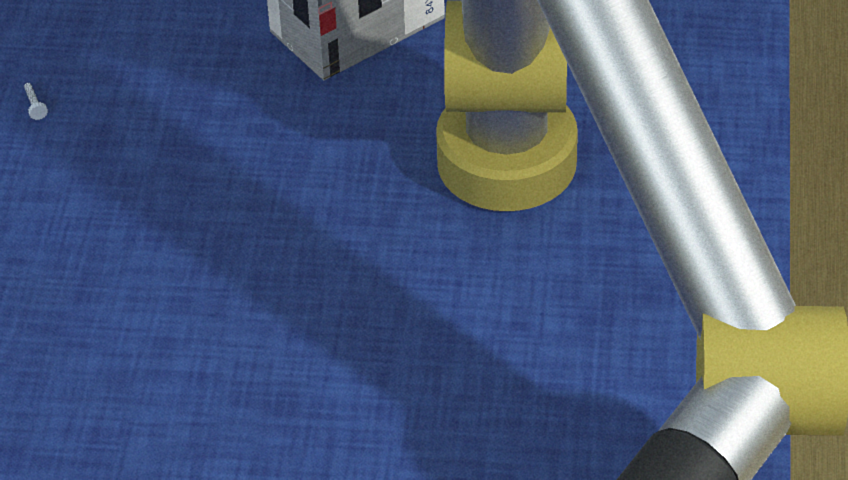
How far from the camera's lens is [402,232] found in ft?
4.956

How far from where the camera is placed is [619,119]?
4.088 feet

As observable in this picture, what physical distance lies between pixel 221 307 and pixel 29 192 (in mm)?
162

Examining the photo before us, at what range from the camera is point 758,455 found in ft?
4.001

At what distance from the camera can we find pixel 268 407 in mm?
1416

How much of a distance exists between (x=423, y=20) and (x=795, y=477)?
765mm

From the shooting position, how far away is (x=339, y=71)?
1612 millimetres

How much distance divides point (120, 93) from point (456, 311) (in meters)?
0.294

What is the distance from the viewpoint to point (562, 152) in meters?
1.507

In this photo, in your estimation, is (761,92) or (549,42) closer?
(549,42)

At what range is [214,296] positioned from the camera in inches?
58.17

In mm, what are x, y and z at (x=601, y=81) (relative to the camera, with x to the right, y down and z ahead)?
(90, -81, 1247)

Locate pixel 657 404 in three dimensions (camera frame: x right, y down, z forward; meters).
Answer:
(0.134, 0.094, 1.410)

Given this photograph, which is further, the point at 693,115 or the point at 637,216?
the point at 637,216

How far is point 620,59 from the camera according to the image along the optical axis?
4.075ft

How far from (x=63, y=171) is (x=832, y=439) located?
946 millimetres
